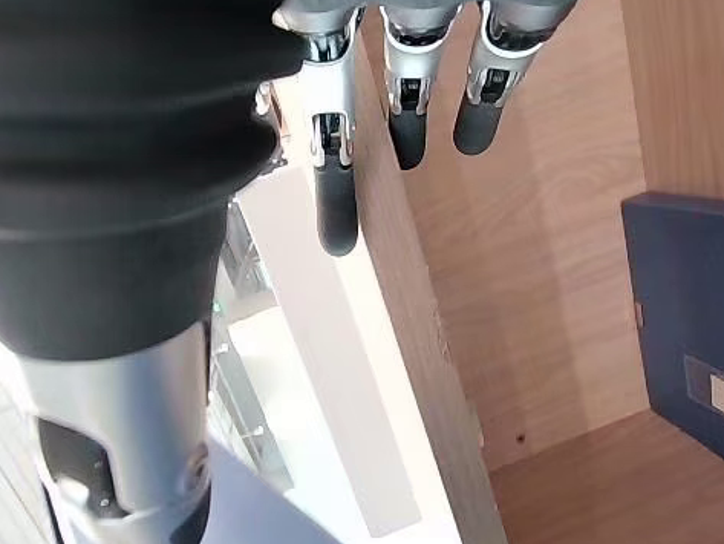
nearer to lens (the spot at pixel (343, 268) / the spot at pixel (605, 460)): The spot at pixel (343, 268)
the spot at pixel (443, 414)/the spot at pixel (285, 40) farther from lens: The spot at pixel (443, 414)
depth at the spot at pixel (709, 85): 14.6 inches
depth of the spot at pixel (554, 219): 17.4 inches
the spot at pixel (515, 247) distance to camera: 17.3 inches
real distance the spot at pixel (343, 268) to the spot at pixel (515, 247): 12.0 inches
